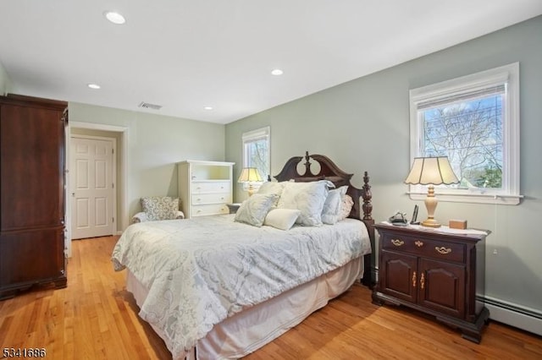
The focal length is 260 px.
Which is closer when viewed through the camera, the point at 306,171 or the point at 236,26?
the point at 236,26

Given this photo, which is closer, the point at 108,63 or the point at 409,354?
the point at 409,354

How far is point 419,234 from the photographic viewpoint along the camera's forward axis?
2234mm

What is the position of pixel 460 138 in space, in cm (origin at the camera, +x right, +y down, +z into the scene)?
(180, -40, 249)

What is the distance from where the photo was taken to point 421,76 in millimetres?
2711

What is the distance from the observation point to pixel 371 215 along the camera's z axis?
3105mm

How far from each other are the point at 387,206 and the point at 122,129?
4525 mm

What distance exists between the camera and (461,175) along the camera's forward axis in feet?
8.14

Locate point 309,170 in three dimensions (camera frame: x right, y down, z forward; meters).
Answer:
(0.53, -0.13, 3.63)

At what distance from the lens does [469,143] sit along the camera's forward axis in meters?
2.44

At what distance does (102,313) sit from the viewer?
2.34 metres

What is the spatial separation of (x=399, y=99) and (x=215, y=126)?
3.96m

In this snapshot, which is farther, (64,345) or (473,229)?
(473,229)

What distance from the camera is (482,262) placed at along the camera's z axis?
2199 mm

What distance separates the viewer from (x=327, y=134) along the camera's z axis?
3652 millimetres

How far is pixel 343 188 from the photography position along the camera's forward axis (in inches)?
120

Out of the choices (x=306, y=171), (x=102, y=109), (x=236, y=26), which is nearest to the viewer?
(x=236, y=26)

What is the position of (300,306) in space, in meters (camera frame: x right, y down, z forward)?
(0.25, 1.06, 2.20)

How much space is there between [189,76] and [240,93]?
83 cm

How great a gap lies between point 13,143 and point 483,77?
452 centimetres

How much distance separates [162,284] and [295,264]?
0.99m

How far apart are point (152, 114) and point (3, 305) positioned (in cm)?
353

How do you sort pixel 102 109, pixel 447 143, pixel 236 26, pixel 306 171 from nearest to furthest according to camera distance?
pixel 236 26 < pixel 447 143 < pixel 306 171 < pixel 102 109
